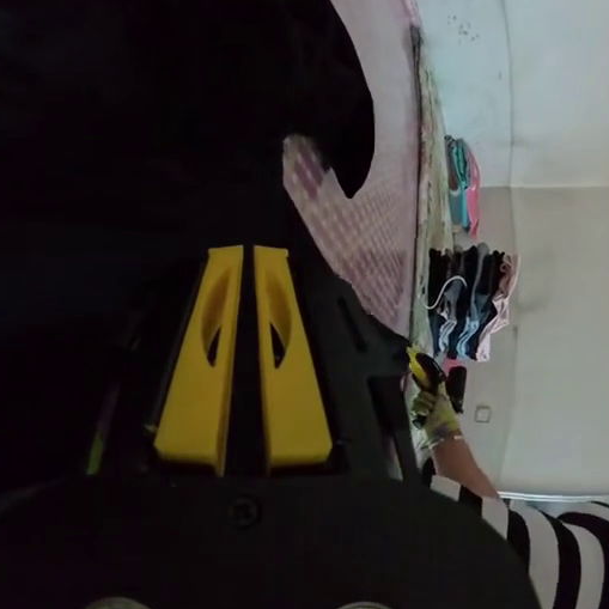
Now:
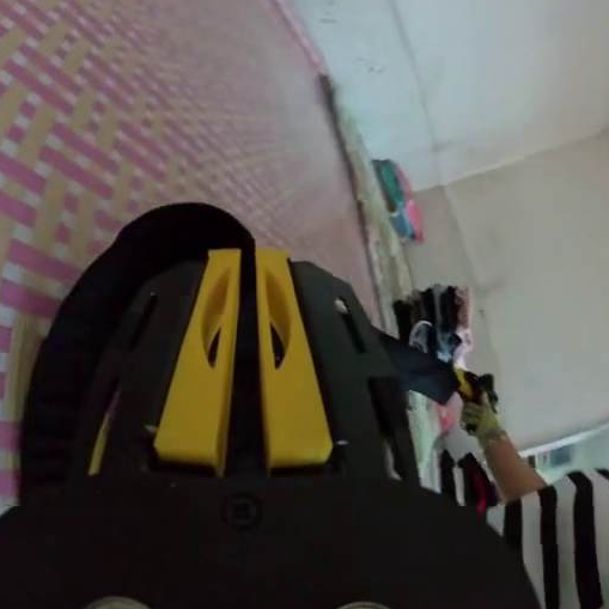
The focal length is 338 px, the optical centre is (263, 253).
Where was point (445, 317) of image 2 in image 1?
[485, 280]
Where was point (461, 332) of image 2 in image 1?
[498, 300]
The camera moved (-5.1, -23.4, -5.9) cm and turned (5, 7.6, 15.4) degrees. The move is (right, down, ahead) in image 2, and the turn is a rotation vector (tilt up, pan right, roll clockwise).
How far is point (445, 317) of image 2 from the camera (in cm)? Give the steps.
Same point in image 1: (485, 280)
Lens distortion: too large to triangulate
Depth by eye ≈ 111.7 cm
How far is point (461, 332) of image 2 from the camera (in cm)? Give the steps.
Same point in image 1: (498, 300)
Lens distortion: too large to triangulate
Depth by eye ≈ 108.5 cm
